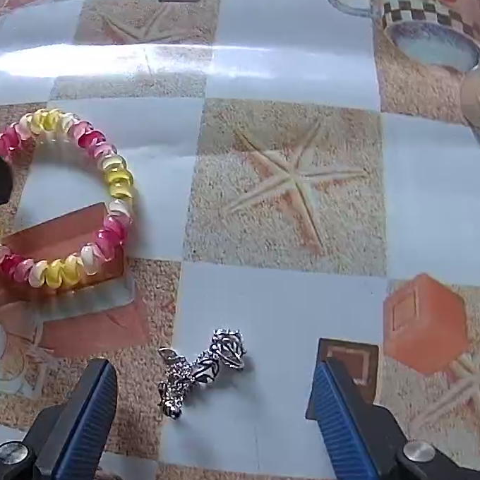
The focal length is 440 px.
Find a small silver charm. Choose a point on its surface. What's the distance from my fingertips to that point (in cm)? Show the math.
Where the fingertips would meet: at (216, 379), depth: about 12.9 cm
Small silver charm: at (226, 349), depth: about 12.7 cm
Forward = object depth - fingertip depth = 12.7 - 12.9 = -0.2 cm
Right of the fingertips: about 0.3 cm
Down from the fingertips: about -1.0 cm
Total distance = sqrt(forward^2 + right^2 + down^2) = sqrt((-0.2)^2 + 0.3^2 + (-1.0)^2) = 1.1 cm
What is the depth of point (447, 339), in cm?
12.3
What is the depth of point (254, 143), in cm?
14.8
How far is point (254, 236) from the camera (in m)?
0.139
